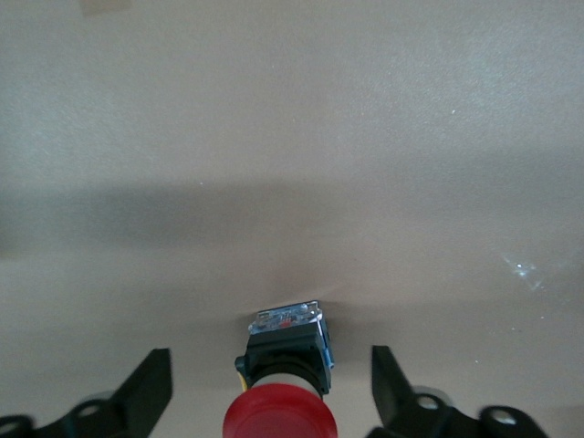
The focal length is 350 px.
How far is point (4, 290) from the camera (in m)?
0.188
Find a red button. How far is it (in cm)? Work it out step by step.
Location: (282, 410)
Edge pixels: (227, 410), (329, 410)
Size in pixels = 329 - 227 = 102 px
Actual size ≈ 3.4 cm
Distance from the camera = focal length × actual size / size in pixels = 350 × 3.4 / 102 = 11.7 cm
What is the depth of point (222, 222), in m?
0.178
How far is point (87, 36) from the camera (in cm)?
16.2
